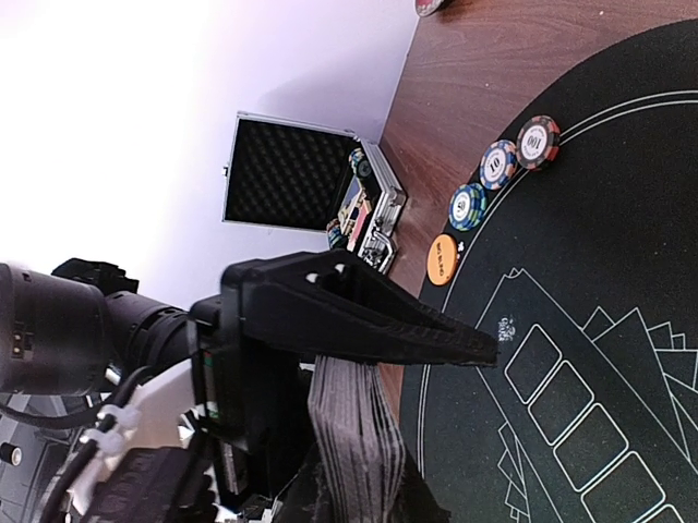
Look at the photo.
1. Looking at the image, how far left or right of the fingertips is the triangle at (626, 345)? (in centimeters) Use signs: + is right.
+13.8
